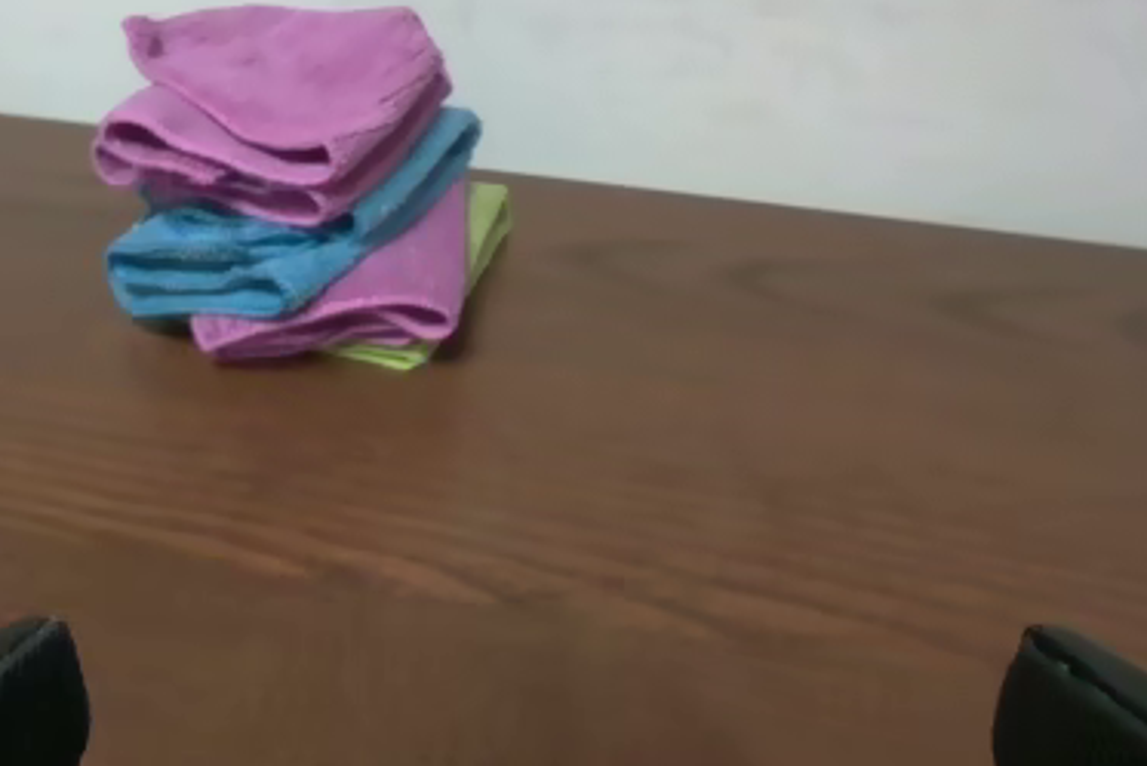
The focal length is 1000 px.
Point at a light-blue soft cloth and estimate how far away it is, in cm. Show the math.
Position in the image: (207, 259)
Edge pixels: (118, 297), (455, 180)
Size in pixels = √((455 − 118)² + (297 − 180)²) = 357 px
Physical size ≈ 15.9 cm
Depth = focal length × physical size ÷ size in pixels = 1000 × 15.9 ÷ 357 = 44.5 cm
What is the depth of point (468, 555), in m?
0.344
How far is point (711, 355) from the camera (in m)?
0.464
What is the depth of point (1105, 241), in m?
0.623
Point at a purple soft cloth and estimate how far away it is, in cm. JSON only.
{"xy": [392, 303], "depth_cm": 40.8}
